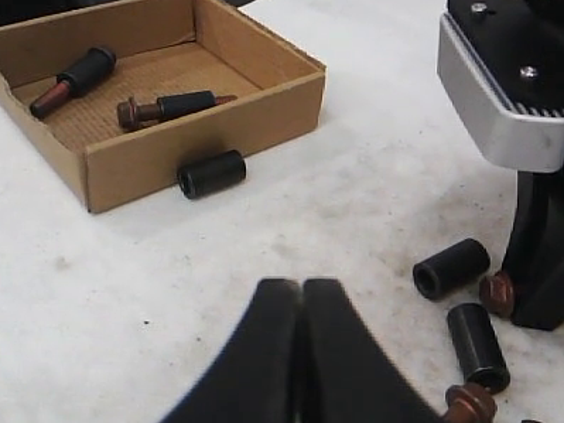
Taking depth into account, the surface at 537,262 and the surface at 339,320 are 22.1 cm apart.
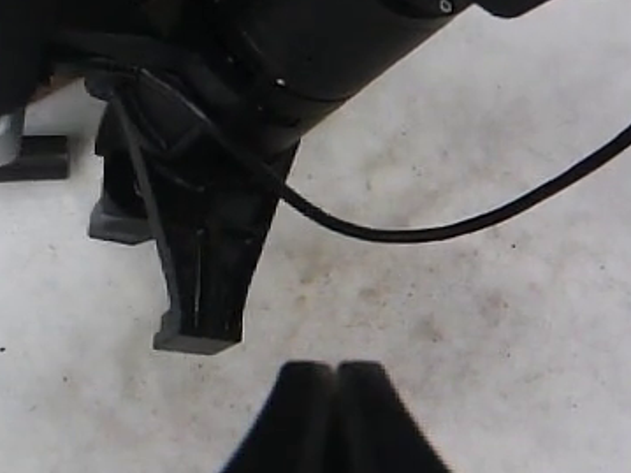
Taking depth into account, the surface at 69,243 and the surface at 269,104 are 14.3 cm apart.
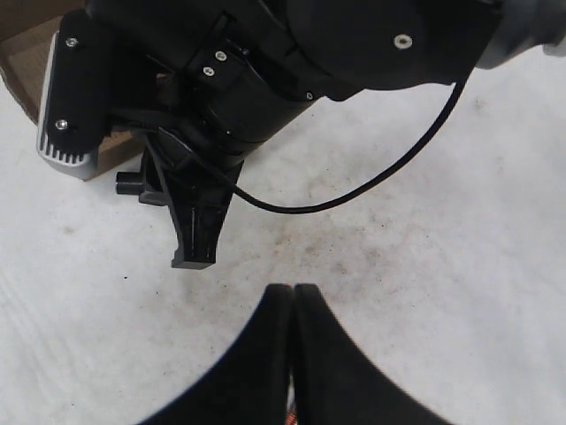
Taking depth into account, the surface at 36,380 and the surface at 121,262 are 9.0 cm apart.
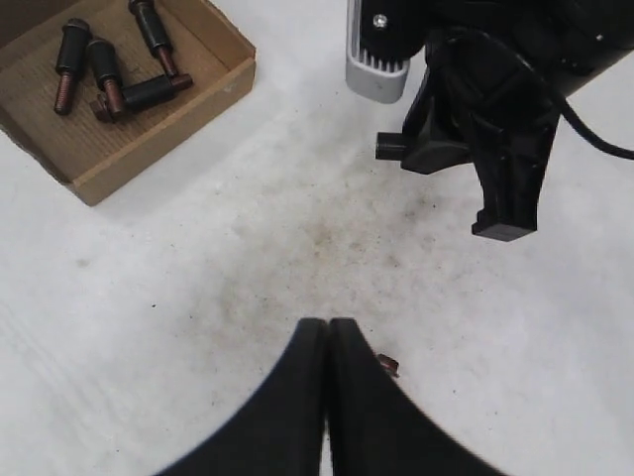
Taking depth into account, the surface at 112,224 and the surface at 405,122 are 20.9 cm apart.
